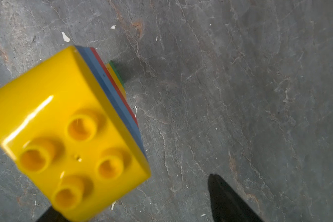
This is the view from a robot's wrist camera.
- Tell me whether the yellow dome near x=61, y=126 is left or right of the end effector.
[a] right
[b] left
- [b] left
